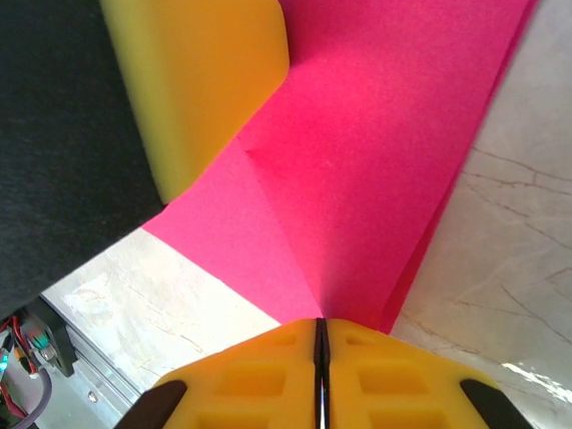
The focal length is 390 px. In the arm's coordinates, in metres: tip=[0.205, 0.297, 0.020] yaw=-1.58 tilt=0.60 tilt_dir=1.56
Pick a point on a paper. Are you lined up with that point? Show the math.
Paper: at (313, 216)
Spot straight below the gripper: (344, 312)
Offset right in the picture ~ -0.008 m
Offset up in the picture ~ 0.026 m
Picture right, in the arm's axes = (cos(yaw), sin(yaw)) = (cos(-1.58), sin(-1.58)) = (-0.009, -1.000)
Picture up, in the arm's axes = (-sin(yaw), cos(yaw)) = (1.000, -0.009)
Move = offset right * picture right + offset up * picture up = -0.008 * (-0.009, -1.000) + 0.026 * (1.000, -0.009) = (0.026, 0.008) m
New position = tip + move = (0.205, 0.297) + (0.026, 0.008) = (0.231, 0.305) m
Distance to move = sqrt(0.026**2 + 0.008**2) = 0.027 m
Lined up (within 0.02 m)? 0.027 >= 0.02, so no
